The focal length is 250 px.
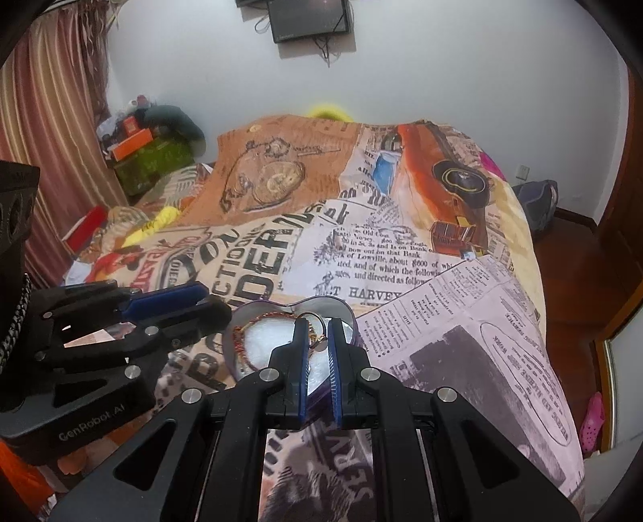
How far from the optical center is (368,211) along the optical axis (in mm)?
373

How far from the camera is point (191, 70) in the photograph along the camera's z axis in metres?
1.08

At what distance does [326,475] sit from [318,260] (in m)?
0.19

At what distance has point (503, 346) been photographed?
0.14m

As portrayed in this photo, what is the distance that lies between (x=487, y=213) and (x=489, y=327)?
1.233 feet

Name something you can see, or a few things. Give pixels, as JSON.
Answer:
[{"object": "red bead chain", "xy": [241, 341]}]

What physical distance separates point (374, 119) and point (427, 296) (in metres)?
1.27

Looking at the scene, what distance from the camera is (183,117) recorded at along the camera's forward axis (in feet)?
4.05

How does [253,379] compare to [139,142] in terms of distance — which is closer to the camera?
[253,379]

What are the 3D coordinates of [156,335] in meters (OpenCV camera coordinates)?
(-0.069, 0.031, 0.091)

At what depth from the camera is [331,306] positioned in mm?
184

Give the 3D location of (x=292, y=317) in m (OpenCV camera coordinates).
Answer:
(-0.016, 0.041, 0.191)

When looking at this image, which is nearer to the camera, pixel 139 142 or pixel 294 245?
pixel 294 245

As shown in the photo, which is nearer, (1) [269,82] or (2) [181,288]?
(2) [181,288]

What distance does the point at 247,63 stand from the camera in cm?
103.1

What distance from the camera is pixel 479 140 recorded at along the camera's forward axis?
1021 millimetres

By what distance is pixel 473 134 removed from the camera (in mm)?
1012

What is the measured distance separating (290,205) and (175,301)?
359mm
